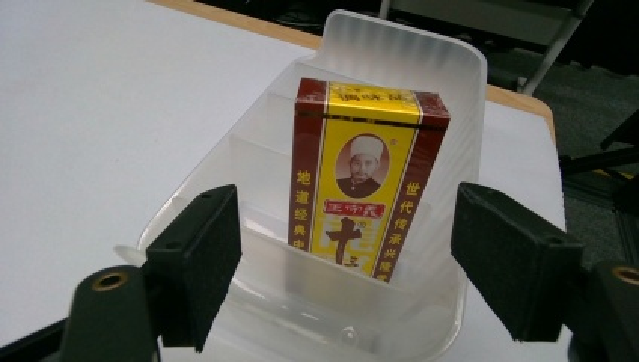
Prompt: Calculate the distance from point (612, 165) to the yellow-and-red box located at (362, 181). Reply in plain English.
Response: In the real scene, point (612, 165) and the yellow-and-red box located at (362, 181) are separated by 138.6 cm, point to point.

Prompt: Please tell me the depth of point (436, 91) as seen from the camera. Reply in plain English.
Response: From the look of it, point (436, 91) is 27.0 cm from the camera.

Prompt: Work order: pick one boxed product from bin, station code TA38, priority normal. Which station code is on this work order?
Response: The station code is TA38.

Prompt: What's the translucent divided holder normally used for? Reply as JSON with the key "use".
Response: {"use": "holding and sorting small items"}

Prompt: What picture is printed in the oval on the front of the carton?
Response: The oval shows a portrait of a man wearing a pale hat.

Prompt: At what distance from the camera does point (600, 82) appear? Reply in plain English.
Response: The z-distance from the camera to point (600, 82) is 183.1 cm.

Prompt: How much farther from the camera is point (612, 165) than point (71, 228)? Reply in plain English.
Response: The camera's distance to point (612, 165) is greater than its distance to point (71, 228) by 89.6 cm.

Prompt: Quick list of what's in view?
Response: Printed carton, translucent plastic tray, white tabletop, black gripper fingers, dark floor

